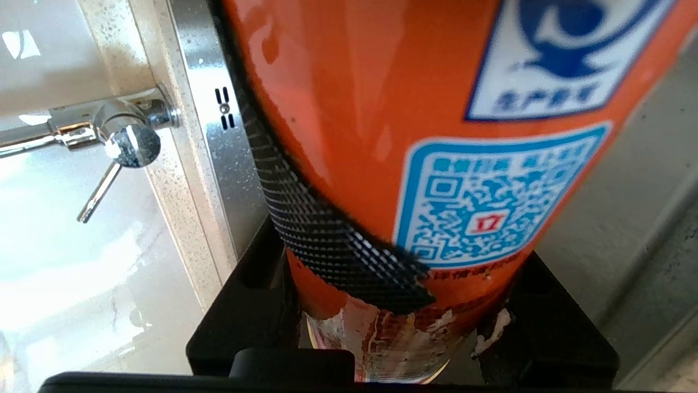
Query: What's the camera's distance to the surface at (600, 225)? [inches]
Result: 11.9 inches.
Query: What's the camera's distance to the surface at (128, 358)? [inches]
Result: 23.8 inches.
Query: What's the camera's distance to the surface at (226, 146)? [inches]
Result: 16.7 inches.
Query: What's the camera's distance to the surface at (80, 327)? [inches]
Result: 20.5 inches.
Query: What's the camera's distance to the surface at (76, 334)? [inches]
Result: 20.6 inches.
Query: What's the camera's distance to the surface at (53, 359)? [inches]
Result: 20.3 inches.
